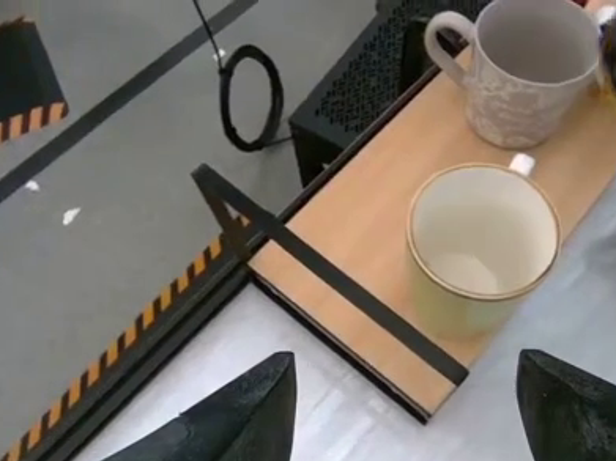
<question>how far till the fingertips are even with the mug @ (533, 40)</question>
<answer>Something like 38.1 centimetres.</answer>
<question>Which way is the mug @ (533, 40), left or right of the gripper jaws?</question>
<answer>I'd say right.</answer>
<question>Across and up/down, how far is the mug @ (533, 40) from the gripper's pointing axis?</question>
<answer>The gripper should go 13.3 centimetres right and 10.7 centimetres up.</answer>
